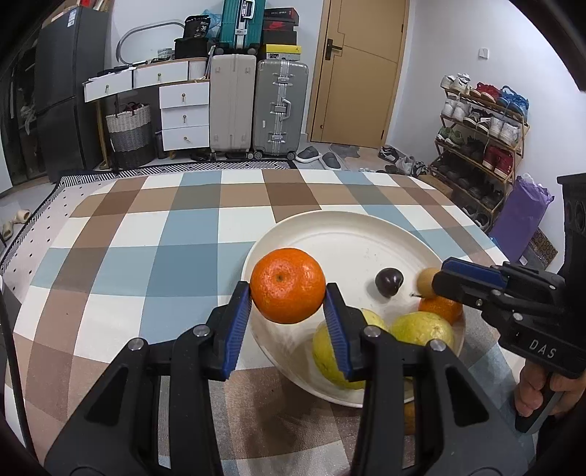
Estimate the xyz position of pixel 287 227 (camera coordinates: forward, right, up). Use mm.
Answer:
(215, 0, 3)

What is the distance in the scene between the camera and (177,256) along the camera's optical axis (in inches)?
7.87

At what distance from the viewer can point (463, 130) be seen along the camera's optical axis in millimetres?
1142

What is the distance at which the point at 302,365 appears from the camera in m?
0.131

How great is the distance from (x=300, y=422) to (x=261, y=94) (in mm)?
1532

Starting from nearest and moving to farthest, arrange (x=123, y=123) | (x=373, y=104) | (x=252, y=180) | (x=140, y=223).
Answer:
(x=140, y=223)
(x=252, y=180)
(x=123, y=123)
(x=373, y=104)

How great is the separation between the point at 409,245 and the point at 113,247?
32.5 cm

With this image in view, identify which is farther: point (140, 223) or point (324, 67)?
point (324, 67)

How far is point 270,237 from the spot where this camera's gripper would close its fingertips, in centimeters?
7.6

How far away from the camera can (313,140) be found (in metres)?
2.035

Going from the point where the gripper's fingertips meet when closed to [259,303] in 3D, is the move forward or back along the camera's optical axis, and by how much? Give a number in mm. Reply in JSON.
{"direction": "back", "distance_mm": 20}

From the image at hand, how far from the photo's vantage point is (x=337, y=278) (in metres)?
0.197

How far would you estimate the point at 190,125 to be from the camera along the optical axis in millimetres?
1279

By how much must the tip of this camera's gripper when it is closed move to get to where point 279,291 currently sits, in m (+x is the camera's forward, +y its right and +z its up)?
(-0.024, -0.003, 0.005)

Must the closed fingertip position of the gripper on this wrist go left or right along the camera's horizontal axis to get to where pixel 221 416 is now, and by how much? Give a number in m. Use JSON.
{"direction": "left", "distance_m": 0.040}

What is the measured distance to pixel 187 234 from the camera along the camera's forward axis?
226 mm

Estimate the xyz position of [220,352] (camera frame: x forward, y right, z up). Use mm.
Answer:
(70, -24, -44)

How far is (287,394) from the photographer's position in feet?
0.386

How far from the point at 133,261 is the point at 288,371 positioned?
0.579ft

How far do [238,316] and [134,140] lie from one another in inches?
63.71

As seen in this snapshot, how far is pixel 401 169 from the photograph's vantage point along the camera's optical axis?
1671 millimetres

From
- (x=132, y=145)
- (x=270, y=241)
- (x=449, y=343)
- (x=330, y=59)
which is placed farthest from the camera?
(x=330, y=59)

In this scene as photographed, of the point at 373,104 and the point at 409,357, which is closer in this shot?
the point at 409,357

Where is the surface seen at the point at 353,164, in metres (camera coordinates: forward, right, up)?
(1.680, 0.525, 0.519)

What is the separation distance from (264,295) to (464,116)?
162.8cm

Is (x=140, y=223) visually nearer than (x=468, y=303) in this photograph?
No

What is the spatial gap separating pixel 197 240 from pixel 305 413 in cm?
18.7
